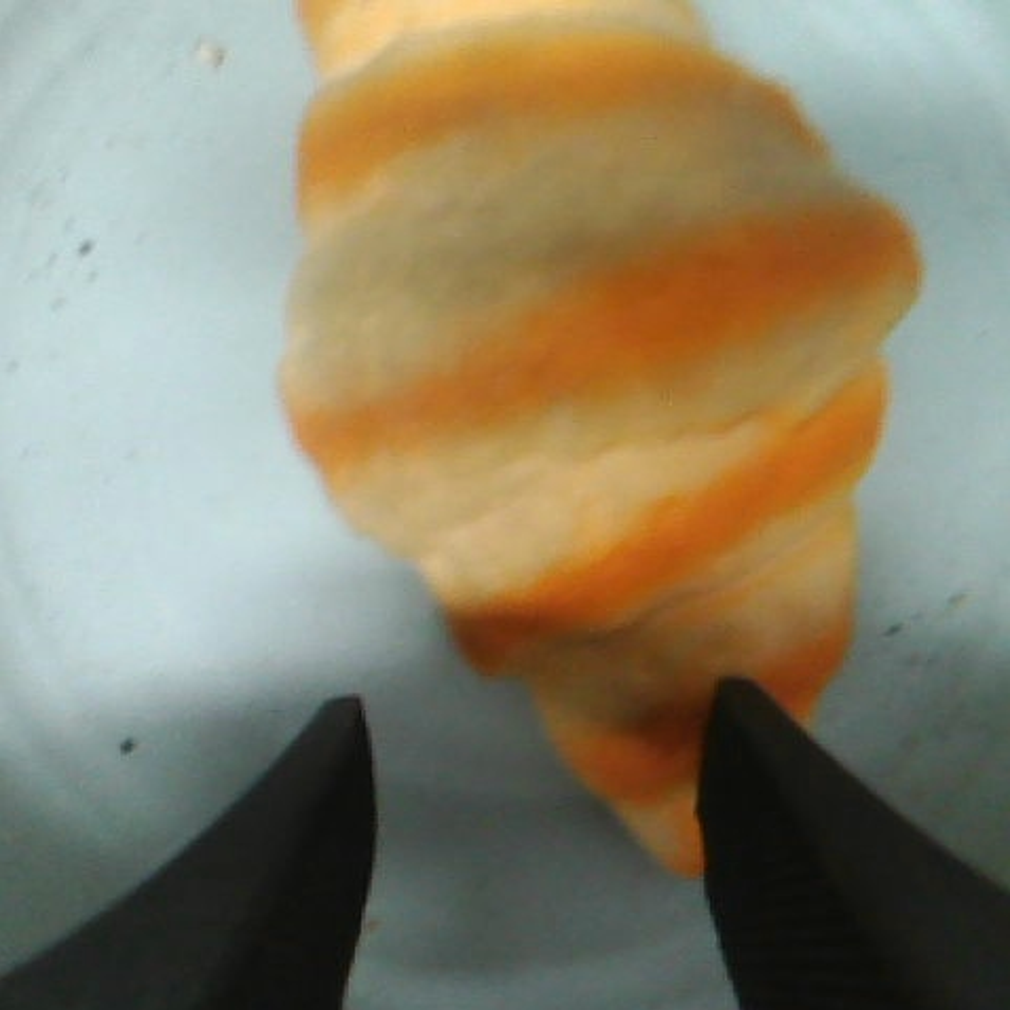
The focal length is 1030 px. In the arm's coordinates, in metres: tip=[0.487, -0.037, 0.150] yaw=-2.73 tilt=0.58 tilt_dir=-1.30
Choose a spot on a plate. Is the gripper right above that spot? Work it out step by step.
Plate: pixel (119, 592)
Spot straight below the gripper: (534, 756)
Gap right in the image ~ -0.057 m
Gap up in the image ~ 0.024 m
Image right, in the arm's axes = (cos(yaw), sin(yaw)) = (cos(-2.73), sin(-2.73)) = (-0.916, -0.400)
Image up, in the arm's axes = (-sin(yaw), cos(yaw)) = (0.400, -0.916)
Move = gap right * image right + gap up * image up = -0.057 * (-0.916, -0.400) + 0.024 * (0.400, -0.916) = (0.062, 0.001) m
Target = tip + move = (0.487, -0.037) + (0.062, 0.001) = (0.549, -0.036) m
Distance to move = sqrt(0.062**2 + 0.001**2) = 0.062 m
Lined up (within 0.02 m)? 0.062 >= 0.02, so no
